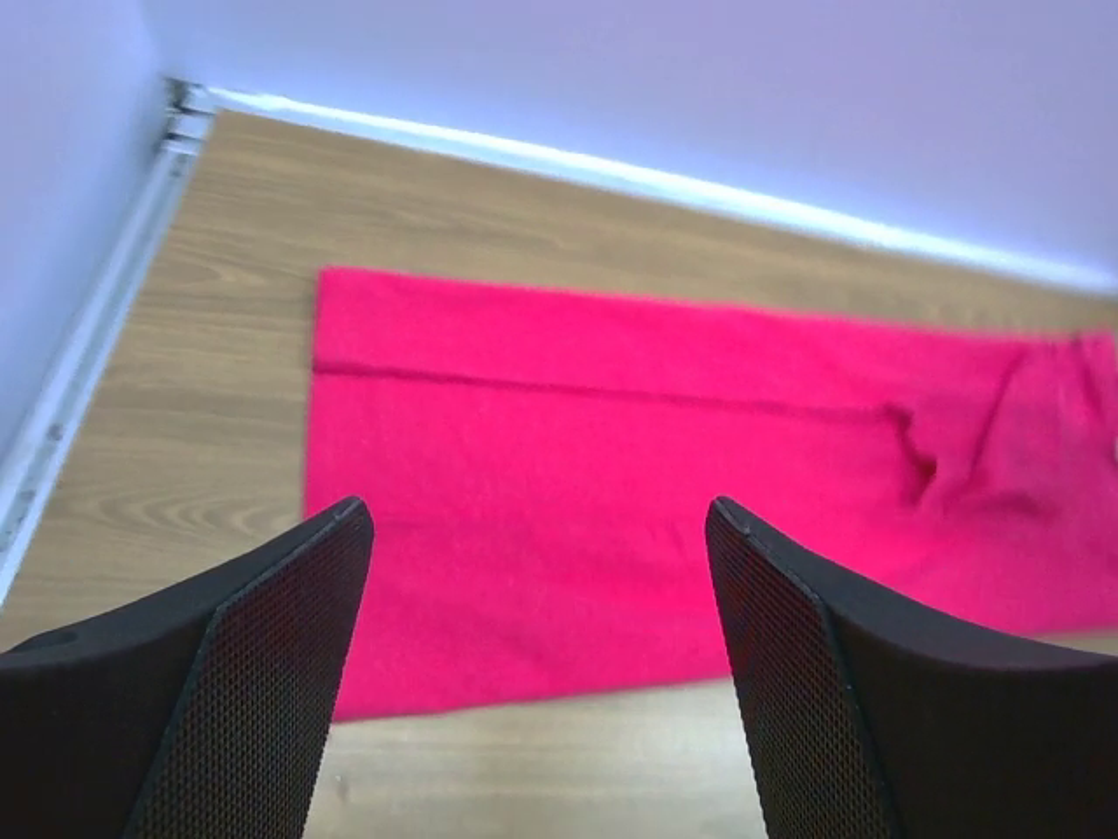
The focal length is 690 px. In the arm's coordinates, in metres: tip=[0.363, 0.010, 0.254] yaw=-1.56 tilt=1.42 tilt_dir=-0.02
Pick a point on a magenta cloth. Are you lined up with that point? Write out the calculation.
Magenta cloth: pixel (537, 444)
Where the gripper would land if lowered vertically: (453, 701)
Error right in the image ≈ 0.039 m
Error up in the image ≈ 0.153 m
Image right, in the arm's axes = (cos(yaw), sin(yaw)) = (cos(-1.56), sin(-1.56)) = (0.011, -1.000)
Image up, in the arm's axes = (-sin(yaw), cos(yaw)) = (1.000, 0.011)
Move = error right × image right + error up × image up = 0.039 × (0.011, -1.000) + 0.153 × (1.000, 0.011) = (0.153, -0.037) m
Target = tip + move = (0.363, 0.010) + (0.153, -0.037) = (0.516, -0.027) m
Length of the move = √(0.153² + (-0.037)²) = 0.157 m
Lined up (within 0.02 m)? 0.157 ≥ 0.02, so no
